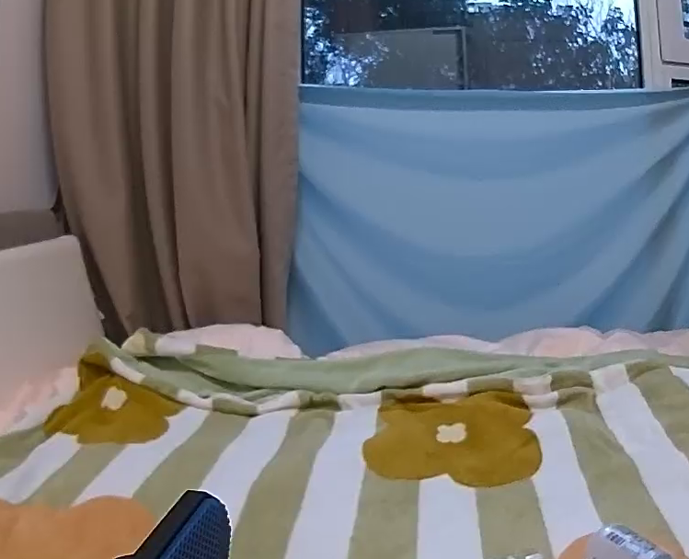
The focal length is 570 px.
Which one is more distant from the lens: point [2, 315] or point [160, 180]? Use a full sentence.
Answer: Of point [2, 315] and point [160, 180], the camera is farther from point [160, 180].
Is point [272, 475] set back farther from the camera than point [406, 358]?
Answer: no
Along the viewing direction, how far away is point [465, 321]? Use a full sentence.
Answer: Measured from the camera, point [465, 321] is 133.5 centimetres away.
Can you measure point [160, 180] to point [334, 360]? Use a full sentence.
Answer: The actual distance between point [160, 180] and point [334, 360] is close to 56.5 centimetres.
